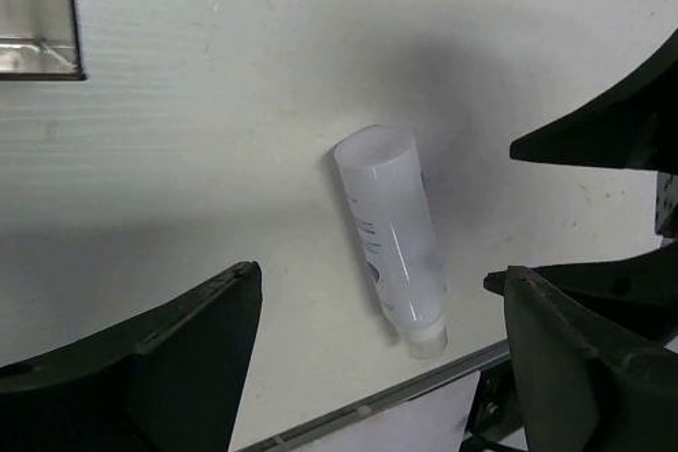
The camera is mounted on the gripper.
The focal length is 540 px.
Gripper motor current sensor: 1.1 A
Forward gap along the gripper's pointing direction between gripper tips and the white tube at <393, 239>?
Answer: 10.0cm.
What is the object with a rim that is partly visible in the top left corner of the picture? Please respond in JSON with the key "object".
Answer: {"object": "metallic tray or basin with a dark rim"}
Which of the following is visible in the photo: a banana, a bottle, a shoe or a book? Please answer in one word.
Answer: Bottle
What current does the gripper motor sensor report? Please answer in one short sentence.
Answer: The gripper motor sensor reports a current of 1.1 A.
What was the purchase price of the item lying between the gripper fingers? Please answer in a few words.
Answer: The photo cannot show that.
